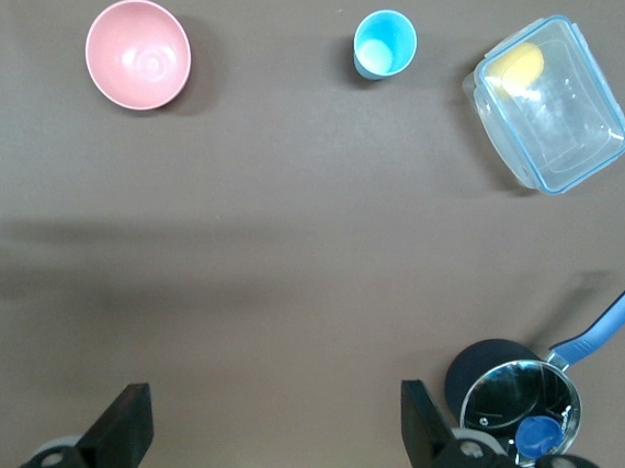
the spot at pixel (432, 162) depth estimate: 0.62 metres
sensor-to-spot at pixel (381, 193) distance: 0.62 metres
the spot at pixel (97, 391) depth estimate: 0.67 metres
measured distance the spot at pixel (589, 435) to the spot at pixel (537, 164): 0.46 metres
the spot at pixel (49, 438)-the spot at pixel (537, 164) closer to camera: The spot at pixel (537, 164)
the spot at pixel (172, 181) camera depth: 0.61 metres
